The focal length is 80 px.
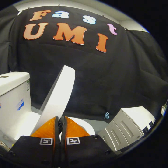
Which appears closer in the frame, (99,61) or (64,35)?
(64,35)

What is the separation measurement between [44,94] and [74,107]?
1.661ft

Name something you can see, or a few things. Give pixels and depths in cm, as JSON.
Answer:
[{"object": "tank", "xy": [2, 98], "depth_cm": 13.2}, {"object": "bowl", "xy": [87, 126], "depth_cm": 48.3}]

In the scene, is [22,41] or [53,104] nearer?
[53,104]

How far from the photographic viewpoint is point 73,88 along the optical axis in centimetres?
101.9

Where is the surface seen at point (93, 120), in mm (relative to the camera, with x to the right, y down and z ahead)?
(213, 729, 1247)

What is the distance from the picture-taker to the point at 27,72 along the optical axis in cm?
80.4

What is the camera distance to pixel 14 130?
185 mm

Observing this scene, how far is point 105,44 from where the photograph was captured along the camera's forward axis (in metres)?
0.94

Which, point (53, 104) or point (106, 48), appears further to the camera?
point (106, 48)

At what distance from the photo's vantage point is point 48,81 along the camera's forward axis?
2.995ft

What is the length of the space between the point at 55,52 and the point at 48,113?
0.90 metres

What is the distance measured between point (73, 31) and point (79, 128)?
3.609ft

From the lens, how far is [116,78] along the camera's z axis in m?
1.13

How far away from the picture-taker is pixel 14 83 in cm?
20.5

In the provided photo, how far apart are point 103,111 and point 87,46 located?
1199 mm

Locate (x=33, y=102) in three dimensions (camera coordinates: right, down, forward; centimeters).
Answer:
(-78.8, 35.0, 98.3)

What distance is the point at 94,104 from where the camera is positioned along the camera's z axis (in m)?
1.19
